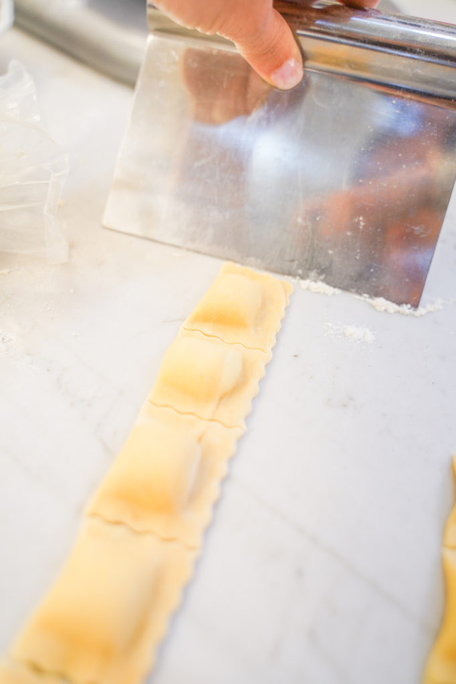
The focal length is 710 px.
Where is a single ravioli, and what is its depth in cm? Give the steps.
Location: (167, 475)
Endpoints: (124, 522), (215, 423)
Span in pixels = √((215 − 124)² + (522 − 423)²) = 134 px
True span ≈ 5.0 cm
Distance = focal length × true span / span in pixels = 710 × 5.0 / 134 = 26.5 cm
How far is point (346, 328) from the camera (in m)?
0.324
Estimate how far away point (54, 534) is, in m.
0.254
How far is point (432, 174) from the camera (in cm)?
31.9
